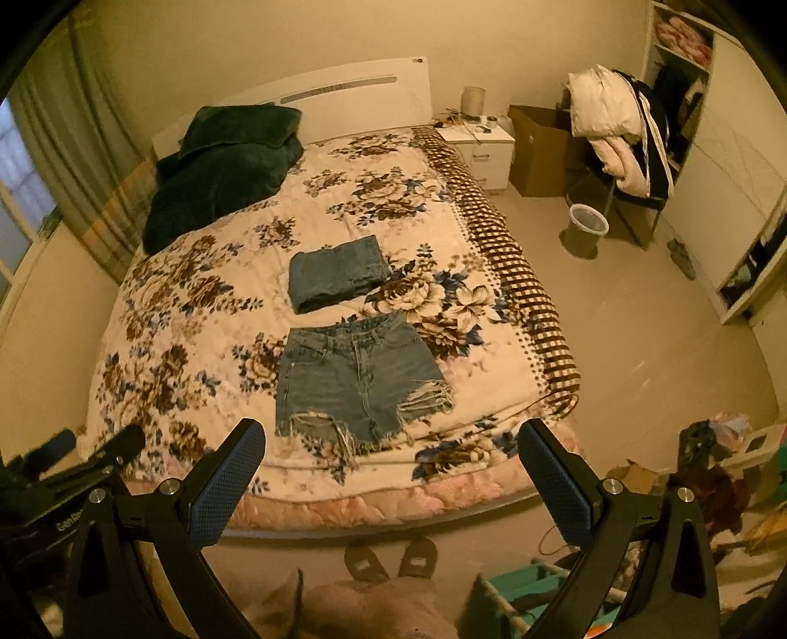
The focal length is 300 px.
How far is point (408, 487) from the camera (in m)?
0.64
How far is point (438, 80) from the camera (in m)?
1.39
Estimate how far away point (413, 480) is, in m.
0.64
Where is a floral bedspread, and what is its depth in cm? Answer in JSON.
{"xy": [203, 318], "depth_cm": 89.7}
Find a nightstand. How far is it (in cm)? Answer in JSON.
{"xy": [487, 154], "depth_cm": 156.2}
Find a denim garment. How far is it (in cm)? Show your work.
Pixel: (326, 275)
Opposite edges: (288, 286), (383, 257)
Apparent size = sqrt((383 - 288)**2 + (286 - 257)**2) = 99 px
Actual size ~ 30.8 cm
Distance = focal length * actual size / apparent size = 300 * 30.8 / 99 = 93.3 cm
